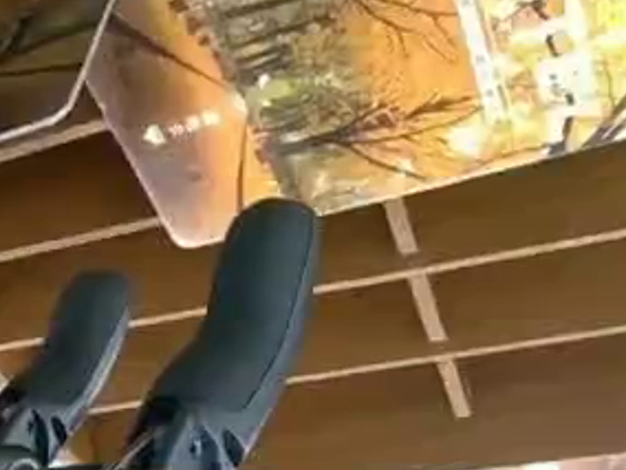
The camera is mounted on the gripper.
- From this vantage point, how far off is the surface at (549,327)? (in inches)
- 9.0in
- Tell me the distance between the surface at (373,415) and the surface at (400,184). (in inches)
- 4.1in
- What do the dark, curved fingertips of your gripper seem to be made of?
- They look like they're made of a matte rubber or soft plastic.
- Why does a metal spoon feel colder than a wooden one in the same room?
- Metal conducts heat away from your skin faster than wood does, so it feels colder even at the same temperature.
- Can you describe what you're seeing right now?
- Two dark gripper fingers are reaching toward a glossy sheet printed with an autumn-like scene of trees, lying on a brown surface crossed by pale lines, with part of another sheet at the upper left.
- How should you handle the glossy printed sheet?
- Grip it gently by its edge so that it doesn't bend or get scratched.
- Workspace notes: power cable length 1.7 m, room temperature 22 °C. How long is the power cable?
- The power cable is 1.7 m long.
- how much farther is the surface at (314,453) compared to the surface at (228,45)
(in inches)
- 4.0in
- what is distance between the card at (384,40) and the surface at (620,67)
(in inches)
- 1.5in
